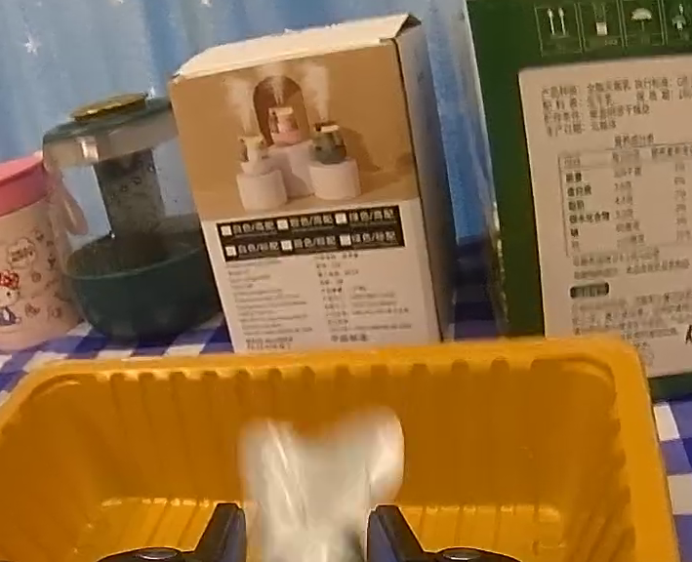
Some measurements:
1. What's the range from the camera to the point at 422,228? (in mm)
403 millimeters
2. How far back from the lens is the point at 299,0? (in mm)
702 millimeters
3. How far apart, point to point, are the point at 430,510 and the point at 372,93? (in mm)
213 millimeters
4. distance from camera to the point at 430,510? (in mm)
293 millimeters
